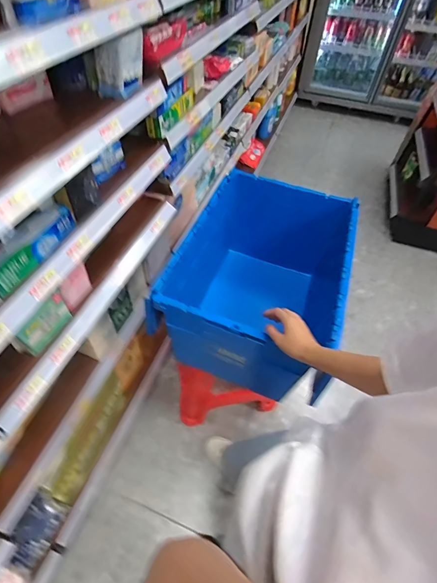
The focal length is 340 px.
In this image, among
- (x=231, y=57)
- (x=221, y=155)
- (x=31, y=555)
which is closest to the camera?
(x=31, y=555)

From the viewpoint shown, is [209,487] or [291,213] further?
[209,487]

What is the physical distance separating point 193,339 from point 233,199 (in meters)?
0.545

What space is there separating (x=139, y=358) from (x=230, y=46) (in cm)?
137.5

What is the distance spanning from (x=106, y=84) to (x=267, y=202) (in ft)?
2.089

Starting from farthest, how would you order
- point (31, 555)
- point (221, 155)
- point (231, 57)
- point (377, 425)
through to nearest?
point (221, 155) > point (231, 57) > point (31, 555) > point (377, 425)

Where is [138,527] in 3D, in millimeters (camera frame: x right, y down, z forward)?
(-286, 821, 1258)

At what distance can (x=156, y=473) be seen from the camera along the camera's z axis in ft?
4.387

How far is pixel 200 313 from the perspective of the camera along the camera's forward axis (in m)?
0.755

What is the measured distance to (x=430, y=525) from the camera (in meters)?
0.219

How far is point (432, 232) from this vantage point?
83.27 inches

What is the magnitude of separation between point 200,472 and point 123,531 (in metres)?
0.319

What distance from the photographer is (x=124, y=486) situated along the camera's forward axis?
129.5 centimetres

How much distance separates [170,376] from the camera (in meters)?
1.528

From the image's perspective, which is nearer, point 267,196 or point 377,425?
point 377,425

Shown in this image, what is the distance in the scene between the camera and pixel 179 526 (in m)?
1.268

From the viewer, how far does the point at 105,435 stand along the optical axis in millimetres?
1187

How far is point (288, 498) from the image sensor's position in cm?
35.2

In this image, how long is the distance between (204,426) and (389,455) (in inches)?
49.25

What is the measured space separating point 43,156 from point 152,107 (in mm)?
286

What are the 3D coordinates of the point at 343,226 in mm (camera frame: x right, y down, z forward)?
(422, -225, 1143)

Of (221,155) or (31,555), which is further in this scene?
(221,155)

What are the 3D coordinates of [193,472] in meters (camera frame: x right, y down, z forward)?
(-0.098, 0.683, 1.353)
